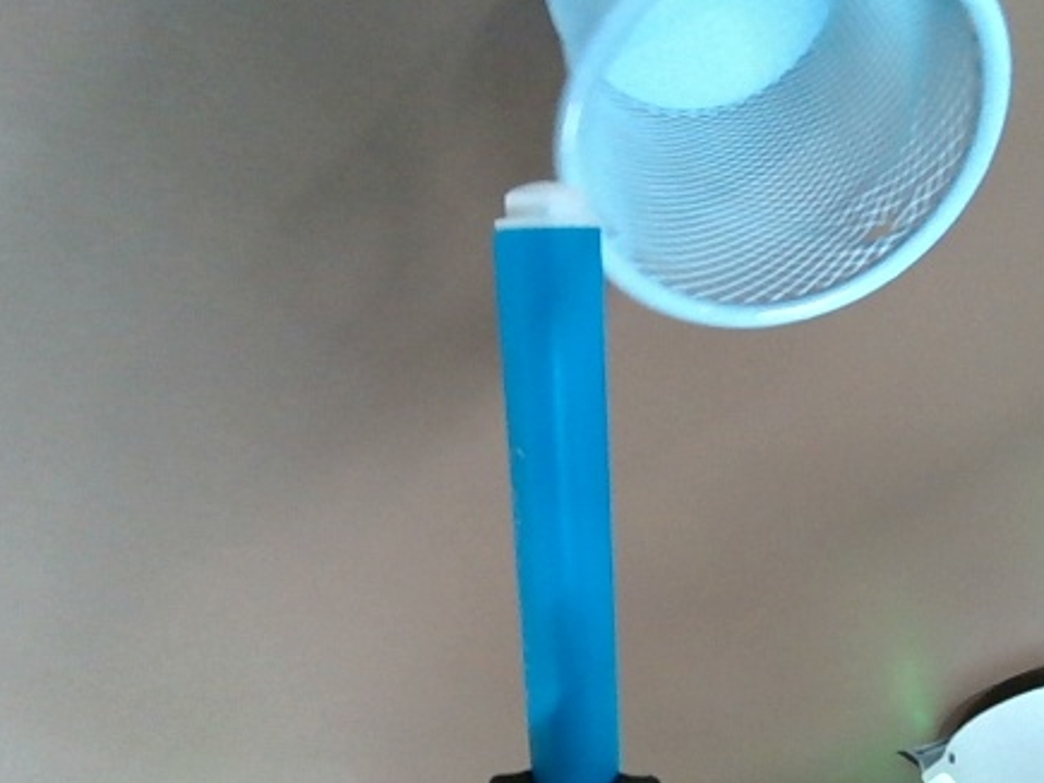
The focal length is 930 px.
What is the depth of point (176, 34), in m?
0.24
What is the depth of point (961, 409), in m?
0.39
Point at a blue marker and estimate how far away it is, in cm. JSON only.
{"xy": [550, 291], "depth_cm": 12.1}
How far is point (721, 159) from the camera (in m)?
0.25
